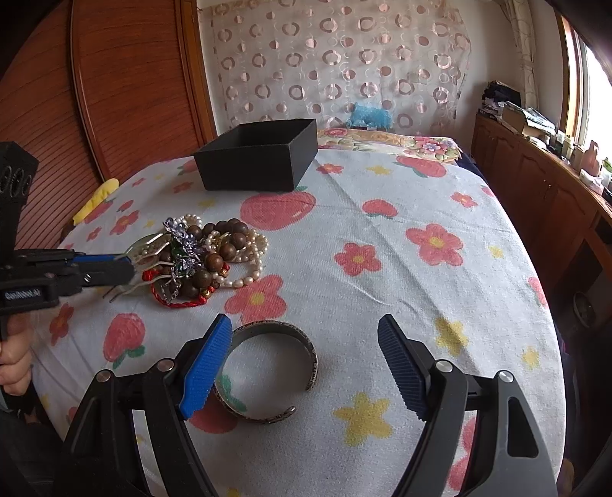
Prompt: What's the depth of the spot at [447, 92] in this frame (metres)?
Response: 1.318

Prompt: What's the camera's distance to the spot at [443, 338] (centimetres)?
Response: 12.2

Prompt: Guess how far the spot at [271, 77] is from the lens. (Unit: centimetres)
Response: 163.1

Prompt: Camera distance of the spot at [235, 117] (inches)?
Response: 77.4

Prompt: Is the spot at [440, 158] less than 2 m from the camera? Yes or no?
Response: yes

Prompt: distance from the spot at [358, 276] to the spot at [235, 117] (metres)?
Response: 2.392

